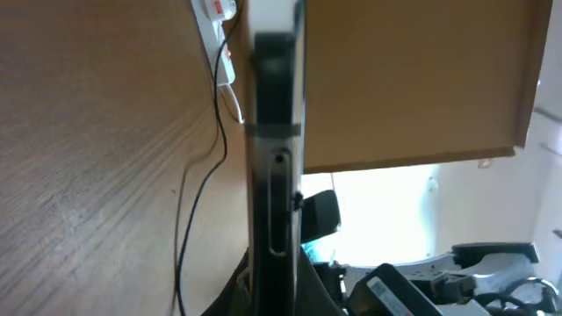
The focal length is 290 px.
<question>Which has the larger depth value, pixel 256,241 or pixel 368,26?</question>
<answer>Pixel 368,26</answer>
<question>Say how far pixel 291,154 is from the phone at 274,104. Give it in centimeters.</question>
<answer>Approx. 1.0 cm</answer>
<question>What distance separates the phone at 274,104 from the camera in centimeters?</question>
<answer>Approx. 5.4 cm</answer>
<question>nearer the camera? pixel 383,75 or pixel 291,154</question>
<answer>Pixel 291,154</answer>
